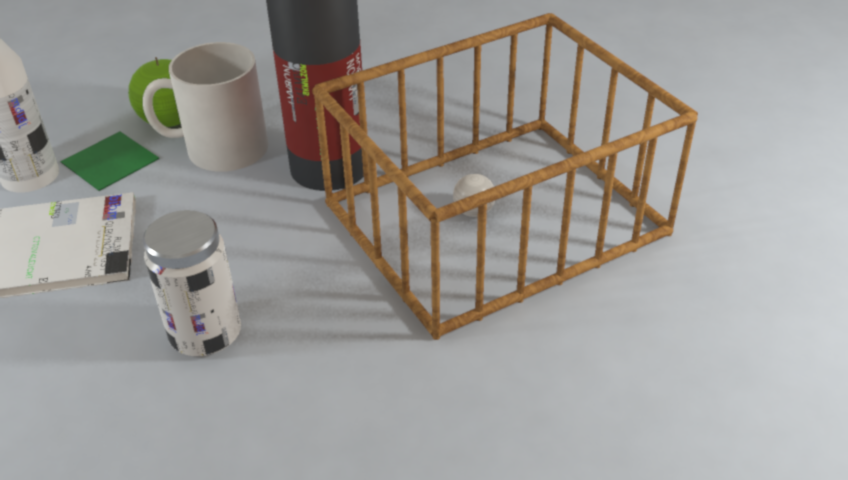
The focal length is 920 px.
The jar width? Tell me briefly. Around 6.4 cm across.
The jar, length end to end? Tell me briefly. About 13.0 cm.
